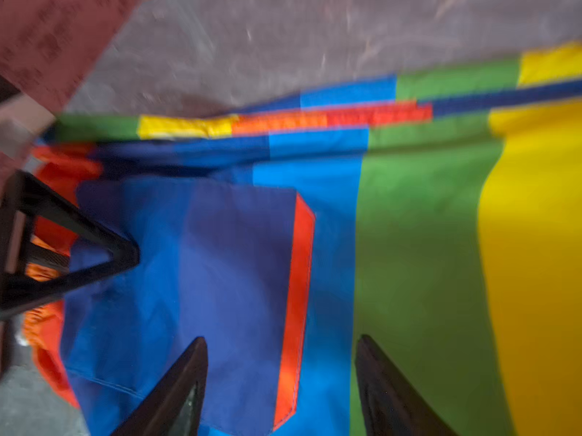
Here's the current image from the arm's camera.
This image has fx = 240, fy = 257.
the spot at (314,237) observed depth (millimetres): 157
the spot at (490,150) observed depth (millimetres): 142
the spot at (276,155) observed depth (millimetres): 174
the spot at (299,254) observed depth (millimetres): 153
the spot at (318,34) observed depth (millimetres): 236
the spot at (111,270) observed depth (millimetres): 150
